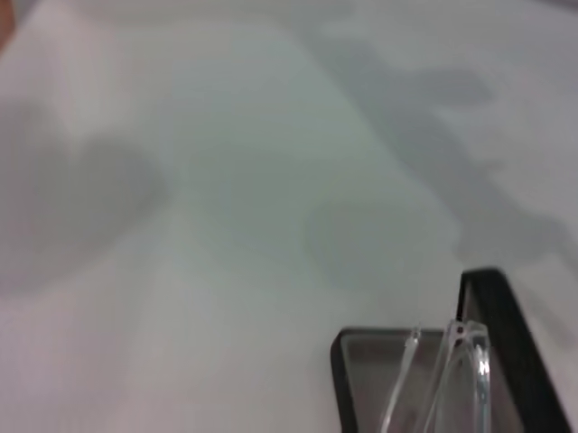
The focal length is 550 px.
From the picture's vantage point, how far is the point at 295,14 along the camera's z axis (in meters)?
0.414

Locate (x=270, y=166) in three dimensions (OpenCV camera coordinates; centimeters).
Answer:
(-1.5, -3.1, 33.0)

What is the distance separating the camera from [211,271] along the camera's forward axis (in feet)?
0.924

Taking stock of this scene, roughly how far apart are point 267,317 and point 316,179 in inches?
3.89

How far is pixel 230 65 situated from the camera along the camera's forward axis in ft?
1.197

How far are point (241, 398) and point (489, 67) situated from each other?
32.9 centimetres

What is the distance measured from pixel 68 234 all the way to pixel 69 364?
0.224 feet

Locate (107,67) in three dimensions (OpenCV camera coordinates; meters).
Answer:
(-0.115, -0.092, 0.338)

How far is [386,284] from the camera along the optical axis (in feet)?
0.978

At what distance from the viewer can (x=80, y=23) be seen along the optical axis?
13.91 inches

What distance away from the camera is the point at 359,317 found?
28.2 centimetres

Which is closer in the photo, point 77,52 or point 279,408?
point 279,408

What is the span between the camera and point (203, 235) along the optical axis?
29.3 centimetres

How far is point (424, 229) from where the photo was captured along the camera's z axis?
0.329 metres

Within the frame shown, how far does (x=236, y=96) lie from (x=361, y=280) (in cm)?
14.4

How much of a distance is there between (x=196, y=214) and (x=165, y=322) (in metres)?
0.065

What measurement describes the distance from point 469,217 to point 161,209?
186 millimetres

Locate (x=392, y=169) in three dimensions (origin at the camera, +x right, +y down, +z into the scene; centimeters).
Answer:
(6.3, -3.1, 35.2)

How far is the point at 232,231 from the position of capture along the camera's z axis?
0.298 m

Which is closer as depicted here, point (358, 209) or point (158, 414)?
point (158, 414)
